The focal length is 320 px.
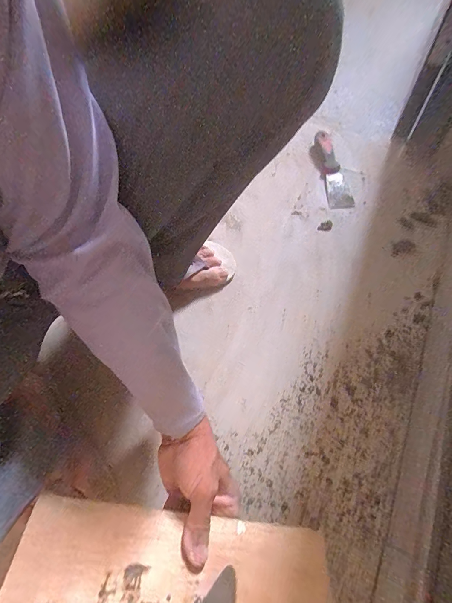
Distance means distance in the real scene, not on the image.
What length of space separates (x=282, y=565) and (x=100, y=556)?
0.170 metres

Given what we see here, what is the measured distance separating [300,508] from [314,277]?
13.75 inches

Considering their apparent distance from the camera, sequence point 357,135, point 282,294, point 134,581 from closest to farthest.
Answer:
point 134,581 < point 282,294 < point 357,135

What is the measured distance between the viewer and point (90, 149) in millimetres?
213

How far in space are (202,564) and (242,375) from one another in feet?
0.792

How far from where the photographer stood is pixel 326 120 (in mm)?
816

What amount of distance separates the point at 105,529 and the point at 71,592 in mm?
44

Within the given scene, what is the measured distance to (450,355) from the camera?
487 millimetres

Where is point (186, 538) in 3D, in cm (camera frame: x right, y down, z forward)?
(-3.5, 21.1, 28.7)

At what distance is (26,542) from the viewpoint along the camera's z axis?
258 mm

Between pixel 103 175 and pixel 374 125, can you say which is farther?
pixel 374 125

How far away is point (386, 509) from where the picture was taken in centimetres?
39.6

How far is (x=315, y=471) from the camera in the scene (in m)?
0.418

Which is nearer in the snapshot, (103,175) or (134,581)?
(103,175)

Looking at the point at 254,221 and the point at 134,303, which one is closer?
the point at 134,303

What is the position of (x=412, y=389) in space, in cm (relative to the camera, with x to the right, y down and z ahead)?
(26.8, 12.7, 46.4)

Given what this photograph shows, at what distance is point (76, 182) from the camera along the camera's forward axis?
0.219 meters

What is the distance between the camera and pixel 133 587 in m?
0.261

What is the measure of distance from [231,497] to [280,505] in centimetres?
11.4

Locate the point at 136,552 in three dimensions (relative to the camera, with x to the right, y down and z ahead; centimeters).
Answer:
(-7.7, 21.6, 27.8)

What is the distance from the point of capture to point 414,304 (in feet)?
1.751

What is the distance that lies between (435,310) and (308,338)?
0.216 metres

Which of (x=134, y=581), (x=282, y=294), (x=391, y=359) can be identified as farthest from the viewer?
(x=282, y=294)
